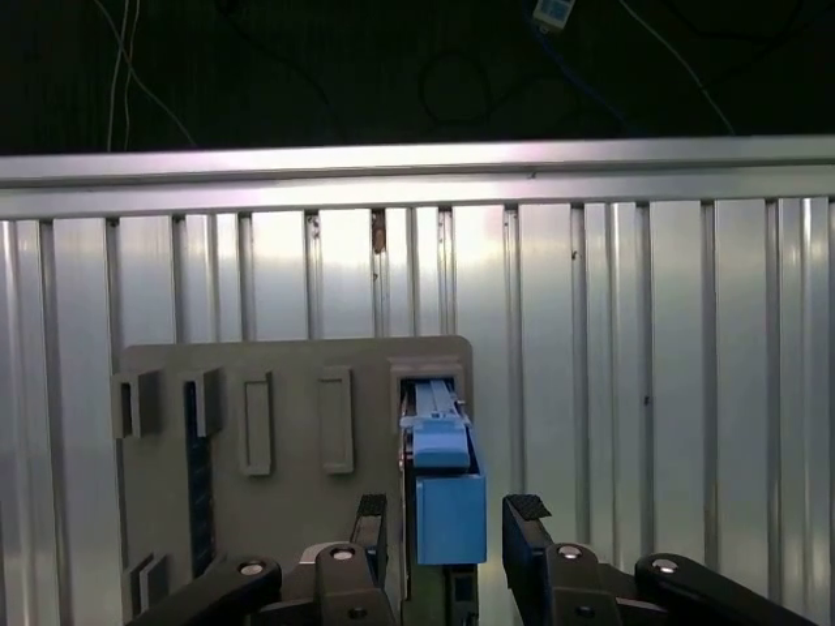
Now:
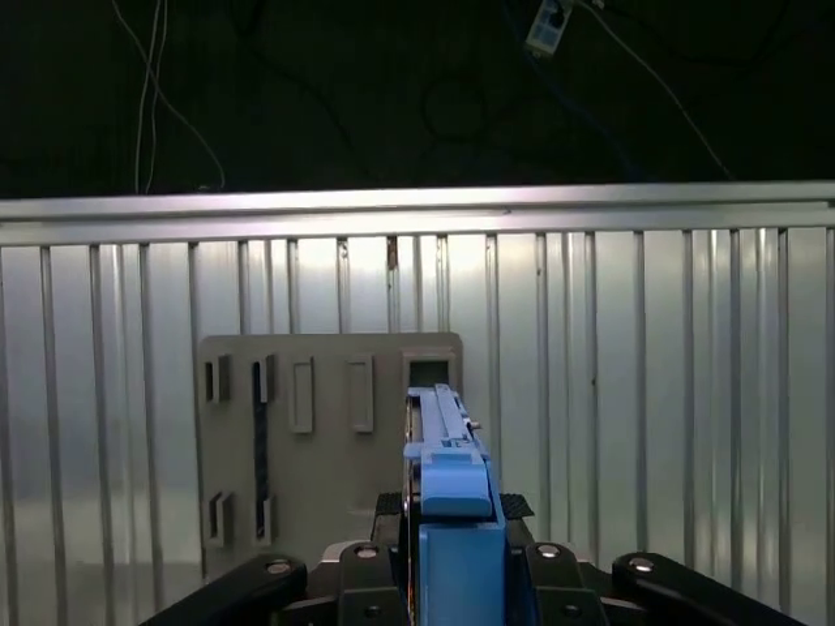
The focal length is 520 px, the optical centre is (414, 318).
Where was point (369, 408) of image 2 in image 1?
[348, 441]
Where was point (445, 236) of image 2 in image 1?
[449, 208]
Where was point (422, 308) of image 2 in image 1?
[418, 305]
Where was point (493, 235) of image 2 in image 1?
[514, 207]
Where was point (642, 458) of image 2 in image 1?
[713, 503]
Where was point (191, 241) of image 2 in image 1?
[109, 217]
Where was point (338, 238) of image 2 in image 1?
[306, 211]
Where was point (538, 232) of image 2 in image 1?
[573, 203]
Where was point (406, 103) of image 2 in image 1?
[402, 83]
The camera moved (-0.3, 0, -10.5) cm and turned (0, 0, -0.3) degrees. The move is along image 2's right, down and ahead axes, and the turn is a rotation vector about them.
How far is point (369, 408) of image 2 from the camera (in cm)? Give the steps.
Match in image 1: (348, 441)
Lens distortion: small
Corrected for the turn = (348, 441) rotated by (0, 0, 0.3) degrees = (347, 441)
Shift in y = 441 − 408 = 33 px
Pixels from centre = 441 − 318 = 123 px
Depth = (focal length × move down − pixels from centre × move ahead) / shift = (520 × 0 − 123 × (-10.5)) / 33 = (0 − (-1291.5)) / 33 = 1291.5 / 33 = 39.1 cm
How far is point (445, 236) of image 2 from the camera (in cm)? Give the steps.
Match in image 1: (449, 208)
Lens distortion: small
Corrected for the turn = (449, 208) rotated by (0, 0, 0.3) degrees = (450, 208)
Shift in y = 208 − 236 = -28 px
Pixels from centre = 208 − 318 = -110 px
Depth = (focal length × move down − pixels from centre × move ahead) / shift = (520 × 0 − (-110) × (-10.5)) / (-28) = (0 − 1155) / (-28) = -1155 / (-28) = 41.2 cm
